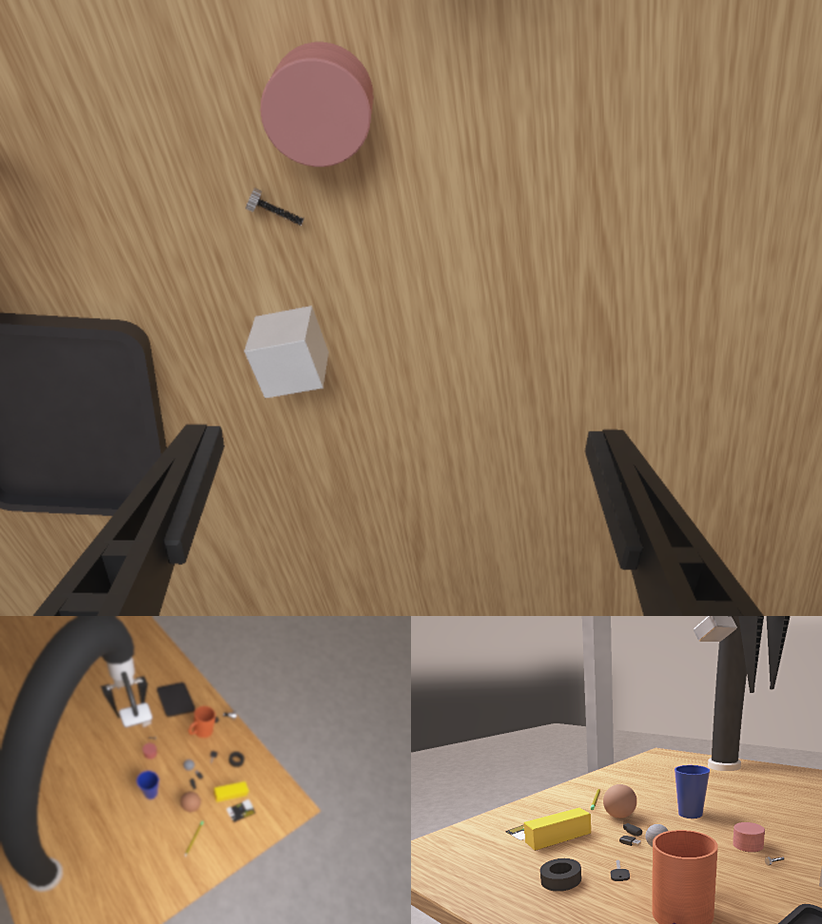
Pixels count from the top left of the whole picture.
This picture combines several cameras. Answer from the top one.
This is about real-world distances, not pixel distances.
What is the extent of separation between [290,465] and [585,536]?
0.222 meters

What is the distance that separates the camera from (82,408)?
439 millimetres

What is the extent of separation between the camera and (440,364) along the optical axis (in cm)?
42.4

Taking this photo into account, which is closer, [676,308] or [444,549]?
[676,308]

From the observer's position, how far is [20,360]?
0.418 m

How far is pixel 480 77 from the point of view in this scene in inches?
13.00

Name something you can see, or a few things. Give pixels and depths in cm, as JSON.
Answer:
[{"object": "cylinder", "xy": [317, 104], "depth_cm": 30.5}, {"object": "tray", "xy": [51, 407], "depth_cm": 43.8}, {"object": "cube", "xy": [286, 352], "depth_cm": 37.7}, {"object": "bolt", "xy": [271, 209], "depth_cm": 35.9}]

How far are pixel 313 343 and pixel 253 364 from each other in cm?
3.5

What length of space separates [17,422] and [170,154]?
0.220 meters

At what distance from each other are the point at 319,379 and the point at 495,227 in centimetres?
12.7

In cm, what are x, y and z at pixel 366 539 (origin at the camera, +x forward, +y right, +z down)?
(51.3, -3.2, 16.9)

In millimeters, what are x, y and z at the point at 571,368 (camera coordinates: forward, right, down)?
(427, 98, 36)

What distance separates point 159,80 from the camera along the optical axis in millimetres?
331

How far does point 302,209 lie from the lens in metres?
0.367

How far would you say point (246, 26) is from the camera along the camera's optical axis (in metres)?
0.317

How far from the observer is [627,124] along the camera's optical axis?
1.127 ft
